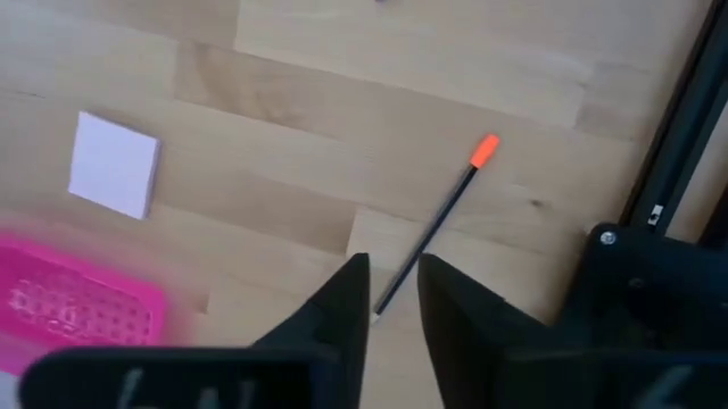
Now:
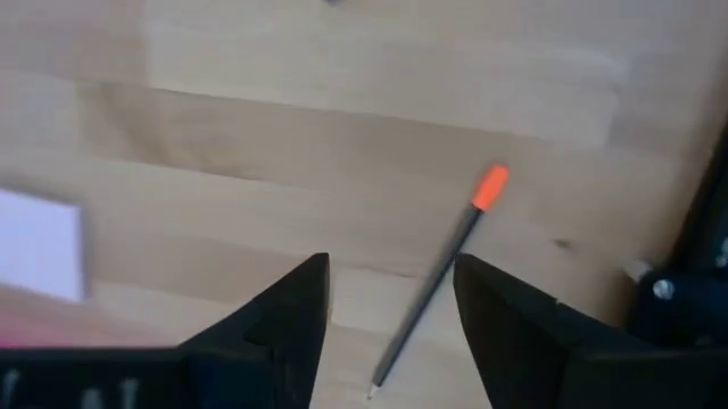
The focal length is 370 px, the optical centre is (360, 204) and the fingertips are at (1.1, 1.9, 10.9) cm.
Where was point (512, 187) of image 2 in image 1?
[502, 152]
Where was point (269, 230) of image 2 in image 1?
[308, 172]
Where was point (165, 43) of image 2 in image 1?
[254, 18]
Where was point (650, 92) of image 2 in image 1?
[608, 91]
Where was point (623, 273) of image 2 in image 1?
[581, 230]
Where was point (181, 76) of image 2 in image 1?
[261, 44]
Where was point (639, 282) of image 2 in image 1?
[590, 233]
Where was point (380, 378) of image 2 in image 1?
[380, 308]
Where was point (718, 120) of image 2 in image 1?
[659, 116]
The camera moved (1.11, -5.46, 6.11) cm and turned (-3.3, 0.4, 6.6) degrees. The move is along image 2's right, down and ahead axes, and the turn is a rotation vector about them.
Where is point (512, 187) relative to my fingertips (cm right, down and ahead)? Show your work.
In image 1: (502, 152)
Lens distortion: small
Corrected for the turn = (502, 152) rotated by (3.3, -0.4, -6.6) degrees = (492, 114)
Shift in y = 114 - 187 = -73 px
Pixels from centre = 114 - 204 = -90 px
Depth = (focal length · move down - pixels from centre · move ahead) / shift = (370 · (-5.46) - (-90) · 6.11) / (-73) = (-2020.2 - (-549.9)) / (-73) = -1470.3 / (-73) = 20.1 cm
Right of the camera = (x - centre x) · depth / focal length = (512 - 360) · 20.1 / 370 = 8.3 cm
Down from the camera = (y - centre y) · depth / focal length = (187 - 204) · 20.1 / 370 = -0.9 cm
From the fingertips = (right, down, depth) - fingertips = (8.3, -0.9, 20.1) - (1.1, 1.9, 10.9) = (7.2, -2.8, 9.2) cm
Is that point where the fingertips would close? no
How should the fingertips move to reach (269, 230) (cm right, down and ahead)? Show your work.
In image 1: (308, 172)
Lens distortion: small
Corrected for the turn = (308, 172) rotated by (3.3, -0.4, -6.6) degrees = (300, 157)
Shift in y = 157 - 230 = -73 px
Pixels from centre = 157 - 204 = -47 px
Depth = (focal length · move down - pixels from centre · move ahead) / shift = (370 · (-5.46) - (-47) · 6.11) / (-73) = (-2020.2 - (-287.17)) / (-73) = -1733.03 / (-73) = 23.7 cm
Right of the camera = (x - centre x) · depth / focal length = (269 - 360) · 23.7 / 370 = -5.8 cm
Down from the camera = (y - centre y) · depth / focal length = (230 - 204) · 23.7 / 370 = 1.7 cm
From the fingertips = (right, down, depth) - fingertips = (-5.8, 1.7, 23.7) - (1.1, 1.9, 10.9) = (-6.9, -0.2, 12.8) cm
Is that point where the fingertips would close? no
